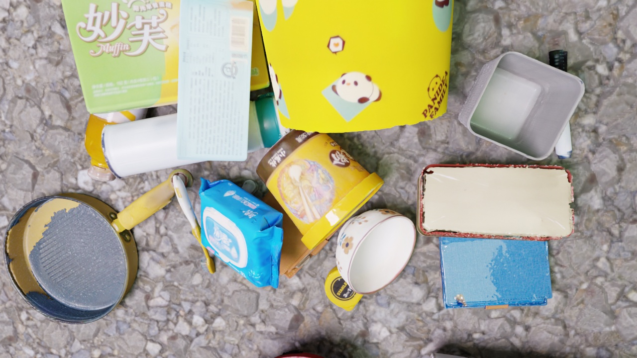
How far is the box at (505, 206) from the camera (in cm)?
54.2
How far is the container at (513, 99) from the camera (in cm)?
51.2
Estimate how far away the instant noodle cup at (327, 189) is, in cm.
54.3
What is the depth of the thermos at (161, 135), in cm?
56.6
